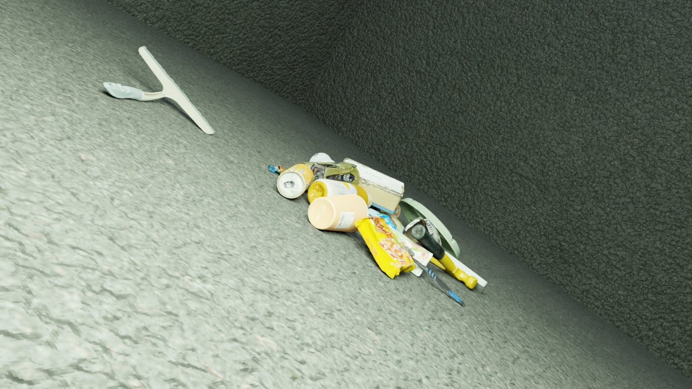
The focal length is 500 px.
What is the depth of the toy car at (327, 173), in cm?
113.9
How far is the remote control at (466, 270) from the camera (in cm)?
127.6
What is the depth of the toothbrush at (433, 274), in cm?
100.8
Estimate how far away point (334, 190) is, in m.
1.058
